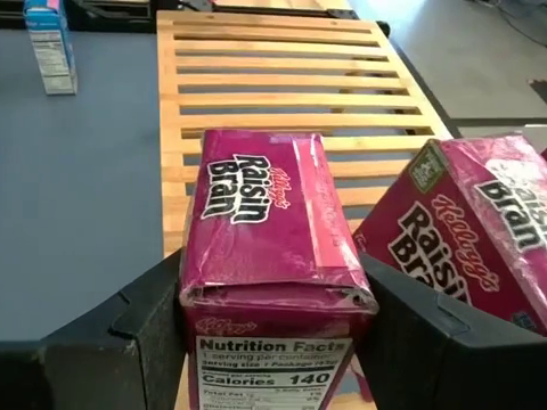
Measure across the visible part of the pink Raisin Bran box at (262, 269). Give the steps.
Real span ≈ 4.2 cm
Endpoints: (181, 269), (361, 269)
Apparent span = 361 - 181 = 180 px
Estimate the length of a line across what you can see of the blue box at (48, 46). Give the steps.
Real span ≈ 4.5 cm
Endpoints: (34, 50), (70, 42)
Apparent span = √((70 - 34)² + (50 - 42)²) = 37 px
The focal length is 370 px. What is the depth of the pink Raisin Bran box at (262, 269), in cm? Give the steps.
Distance from the camera = focal length · real span / apparent span = 370 · 4.2 / 180 = 8.6 cm
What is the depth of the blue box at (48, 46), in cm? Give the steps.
Distance from the camera = focal length · real span / apparent span = 370 · 4.5 / 37 = 45.0 cm
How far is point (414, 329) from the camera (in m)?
0.07
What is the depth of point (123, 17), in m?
0.65
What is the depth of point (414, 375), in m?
0.07
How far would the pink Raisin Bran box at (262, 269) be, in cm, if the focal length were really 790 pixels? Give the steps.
Distance from the camera = focal length · real span / apparent span = 790 · 4.2 / 180 = 18.4 cm
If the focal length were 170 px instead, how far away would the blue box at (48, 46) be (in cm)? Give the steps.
Distance from the camera = focal length · real span / apparent span = 170 · 4.5 / 37 = 20.7 cm
